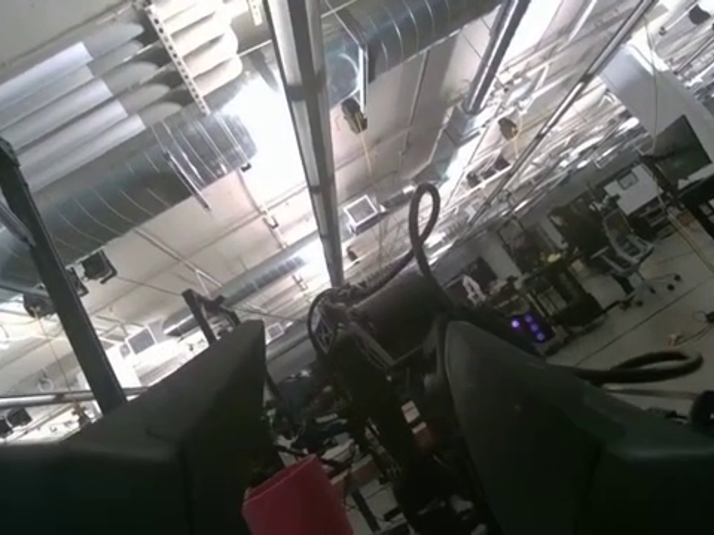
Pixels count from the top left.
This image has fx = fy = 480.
Is the spot at [485, 397] further away from the camera than the spot at [665, 156]? Answer: No
Give the 3D distance separating the spot at [545, 237] and the spot at [531, 303]. (Unit: feet) Answer: approx 2.1 ft
In terms of distance to the camera, which is greater: the spot at [152, 309] or the spot at [109, 378]? Answer: The spot at [152, 309] is deeper.
Depth to the spot at [531, 303], please. (Unit: feet) Answer: Around 15.1 ft.
how far away is the spot at [109, 378] from the spot at [610, 192]
(Unit: feet) Answer: Close to 15.4 ft.
